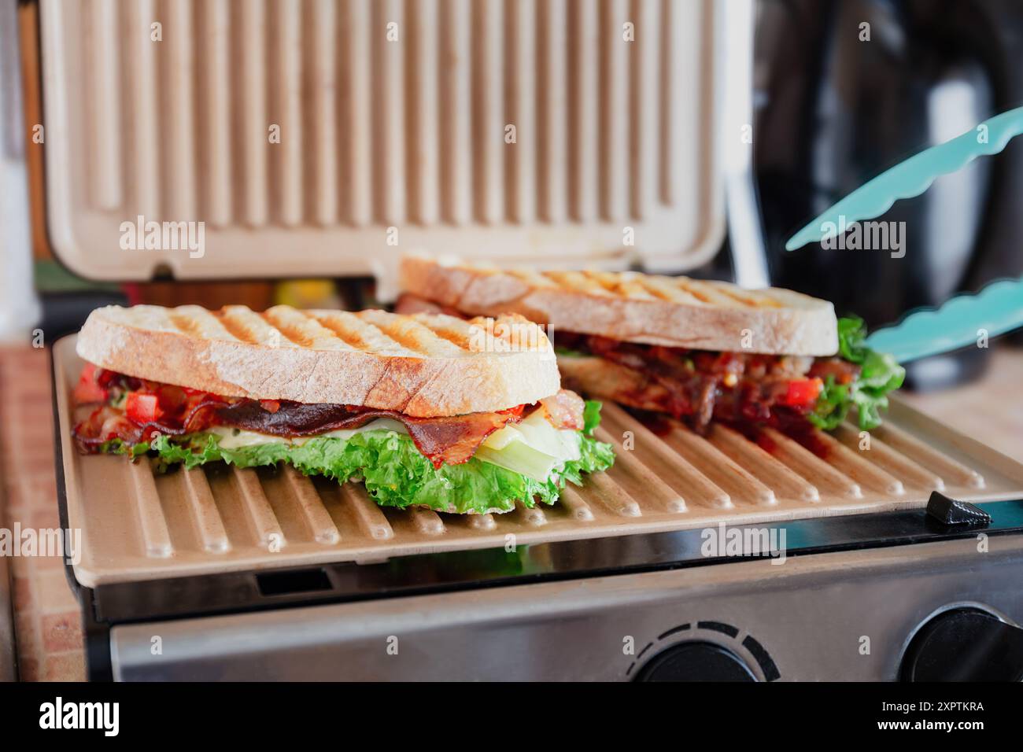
what length is the crispy bacon strip @ (300,422)
Probably 0.159 metres.

The toasted bread slice @ (327,355) — how long is it?
I'd say 0.156 metres.

Measure longest side of the grilled sandwich @ (341,400).
It measures roughly 0.170 metres.

